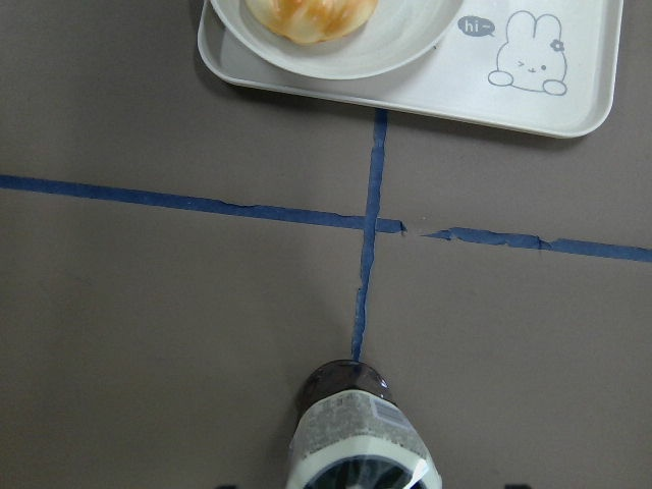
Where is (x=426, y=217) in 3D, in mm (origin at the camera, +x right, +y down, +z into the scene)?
(74, -19, 350)

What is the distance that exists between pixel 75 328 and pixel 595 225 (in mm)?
389

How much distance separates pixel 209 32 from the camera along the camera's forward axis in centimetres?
35.5

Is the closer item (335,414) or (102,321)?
(335,414)

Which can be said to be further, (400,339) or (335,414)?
(400,339)

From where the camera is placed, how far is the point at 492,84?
14.07 inches

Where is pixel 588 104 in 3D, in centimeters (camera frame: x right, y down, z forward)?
(19.8, -10.5, 35.6)

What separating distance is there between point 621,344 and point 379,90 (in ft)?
0.85

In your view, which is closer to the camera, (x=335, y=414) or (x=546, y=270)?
(x=335, y=414)

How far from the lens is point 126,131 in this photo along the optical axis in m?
0.35

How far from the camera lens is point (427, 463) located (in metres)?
0.17

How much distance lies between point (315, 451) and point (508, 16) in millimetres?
347

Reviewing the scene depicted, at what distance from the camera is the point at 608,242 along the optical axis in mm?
350

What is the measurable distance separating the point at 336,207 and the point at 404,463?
212mm

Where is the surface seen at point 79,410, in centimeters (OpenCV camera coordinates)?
(-17.7, 11.9, 33.6)

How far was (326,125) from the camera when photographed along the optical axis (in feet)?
1.17

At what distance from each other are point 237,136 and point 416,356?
0.21 m

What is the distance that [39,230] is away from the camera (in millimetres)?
346

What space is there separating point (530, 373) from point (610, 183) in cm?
15.4

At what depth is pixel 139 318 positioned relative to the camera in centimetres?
34.2

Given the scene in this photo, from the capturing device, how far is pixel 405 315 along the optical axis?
13.53 inches
